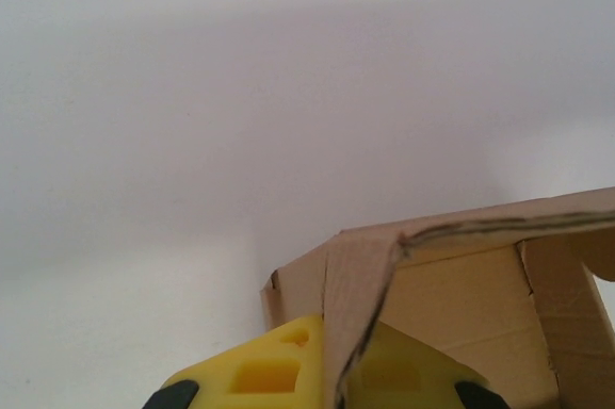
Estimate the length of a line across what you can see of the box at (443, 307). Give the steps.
Real size ≈ 16.3 cm
Opposite edges: (264, 307), (603, 307)
Size in pixels = 603 - 264 = 339 px
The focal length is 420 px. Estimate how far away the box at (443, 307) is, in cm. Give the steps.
Distance from the camera = focal length × real size / size in pixels = 420 × 16.3 / 339 = 20.2 cm
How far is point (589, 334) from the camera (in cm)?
20.4
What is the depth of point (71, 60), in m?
0.219
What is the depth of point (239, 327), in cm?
20.0
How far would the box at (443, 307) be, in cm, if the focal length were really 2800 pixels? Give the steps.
Distance from the camera = focal length × real size / size in pixels = 2800 × 16.3 / 339 = 134.6 cm
